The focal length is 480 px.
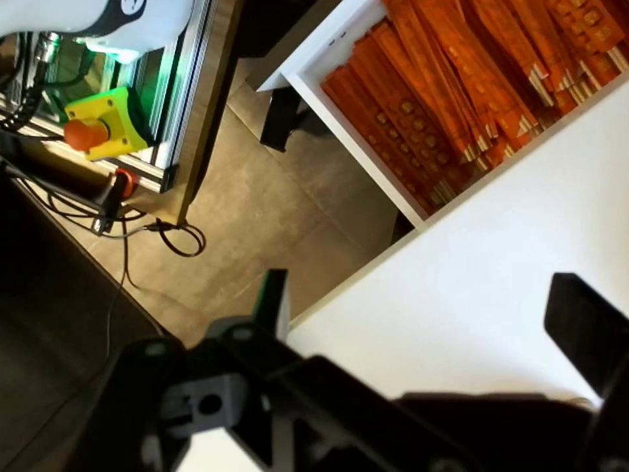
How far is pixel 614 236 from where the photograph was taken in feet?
1.562

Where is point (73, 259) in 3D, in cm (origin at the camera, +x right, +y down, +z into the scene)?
(-81.6, 7.9, 164.9)

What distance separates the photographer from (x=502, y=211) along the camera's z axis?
496 millimetres

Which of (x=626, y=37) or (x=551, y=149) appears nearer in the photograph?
(x=551, y=149)

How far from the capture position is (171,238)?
1683mm

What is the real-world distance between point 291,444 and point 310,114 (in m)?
1.379

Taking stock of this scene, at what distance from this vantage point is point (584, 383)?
539 mm

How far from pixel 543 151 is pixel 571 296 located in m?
0.374

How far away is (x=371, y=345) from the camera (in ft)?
1.918

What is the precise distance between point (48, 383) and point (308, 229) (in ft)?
3.903

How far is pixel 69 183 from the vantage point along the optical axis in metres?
0.724

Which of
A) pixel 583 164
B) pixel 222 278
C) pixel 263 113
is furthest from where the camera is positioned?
pixel 222 278

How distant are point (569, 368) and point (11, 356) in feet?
6.466

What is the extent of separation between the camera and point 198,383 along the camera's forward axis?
11.1 centimetres

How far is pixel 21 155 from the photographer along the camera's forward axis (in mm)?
728

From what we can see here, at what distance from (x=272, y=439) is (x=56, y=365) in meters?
2.013

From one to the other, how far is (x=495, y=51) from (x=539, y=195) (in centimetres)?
19.6

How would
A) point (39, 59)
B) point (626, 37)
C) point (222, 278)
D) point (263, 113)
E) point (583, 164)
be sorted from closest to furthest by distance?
point (583, 164), point (626, 37), point (39, 59), point (263, 113), point (222, 278)

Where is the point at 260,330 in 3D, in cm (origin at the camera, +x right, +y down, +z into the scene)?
(-1.3, 2.3, 11.7)

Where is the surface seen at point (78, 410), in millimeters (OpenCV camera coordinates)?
(-904, 669, 1870)

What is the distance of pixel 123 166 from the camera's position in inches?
27.18

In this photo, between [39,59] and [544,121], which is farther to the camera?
[39,59]

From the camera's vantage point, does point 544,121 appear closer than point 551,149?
No
